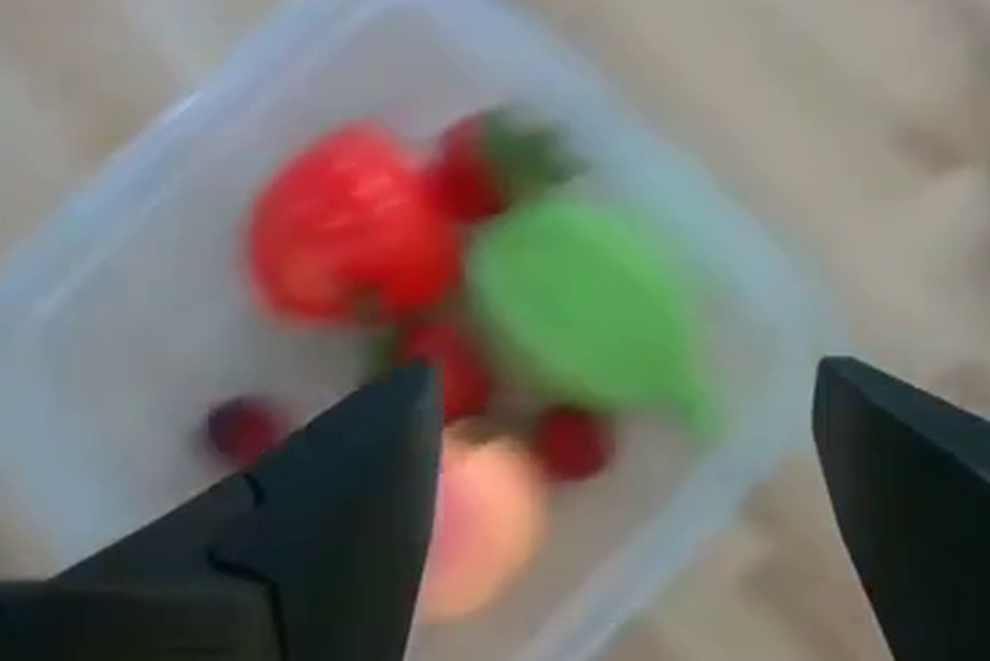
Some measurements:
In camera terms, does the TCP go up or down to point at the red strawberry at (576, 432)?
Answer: down
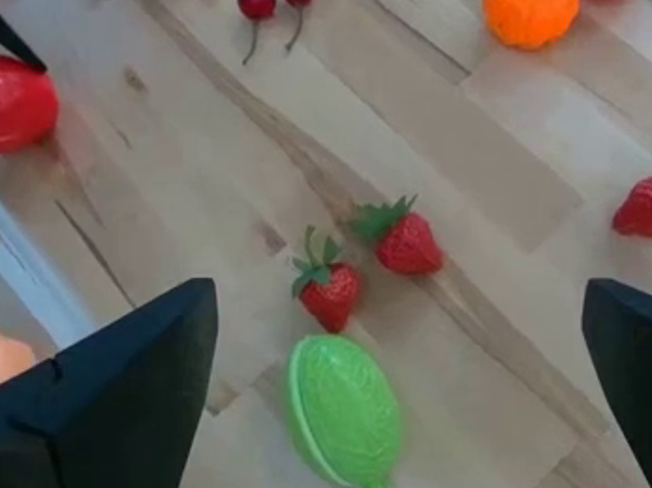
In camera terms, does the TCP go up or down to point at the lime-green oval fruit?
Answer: down
